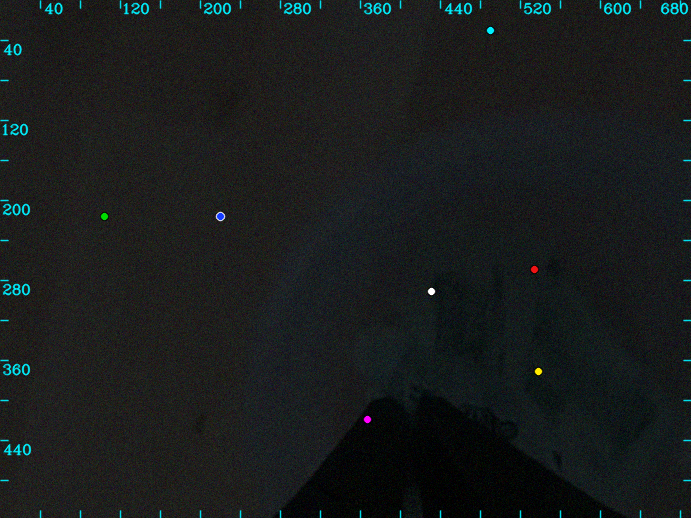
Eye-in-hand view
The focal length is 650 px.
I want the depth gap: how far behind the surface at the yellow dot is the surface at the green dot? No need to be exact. approximately 4cm
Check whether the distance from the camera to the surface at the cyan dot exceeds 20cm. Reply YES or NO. NO
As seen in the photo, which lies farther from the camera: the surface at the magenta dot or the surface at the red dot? the surface at the red dot
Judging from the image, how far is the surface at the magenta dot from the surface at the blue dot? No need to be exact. approximately 9cm
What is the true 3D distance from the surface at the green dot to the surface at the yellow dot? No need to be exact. approximately 12cm
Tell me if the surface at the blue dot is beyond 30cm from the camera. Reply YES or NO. NO
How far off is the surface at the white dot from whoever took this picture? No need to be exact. approximately 15cm
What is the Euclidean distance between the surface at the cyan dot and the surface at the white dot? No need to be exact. approximately 7cm
